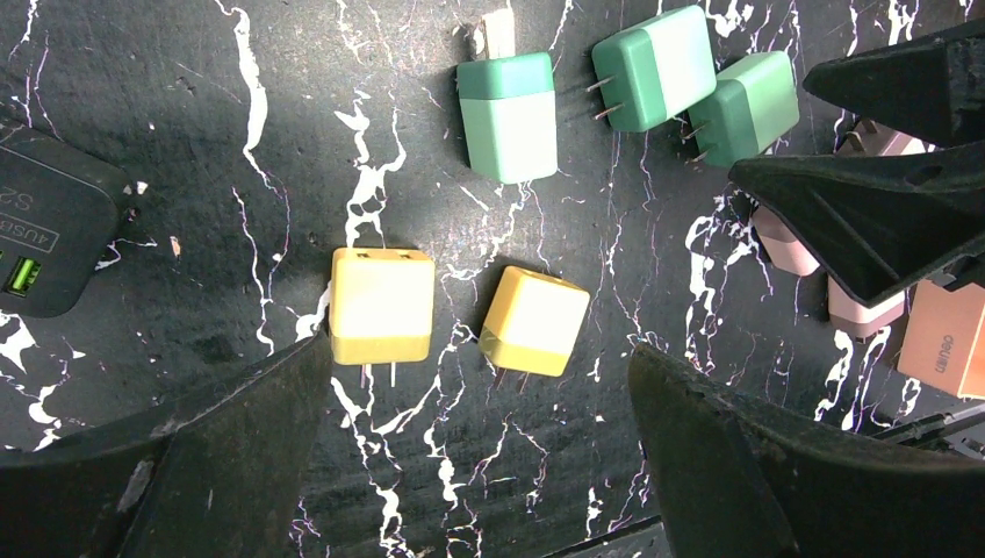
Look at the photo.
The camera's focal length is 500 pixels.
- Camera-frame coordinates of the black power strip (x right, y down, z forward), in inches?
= (-5.0, -1.1, 5.9)
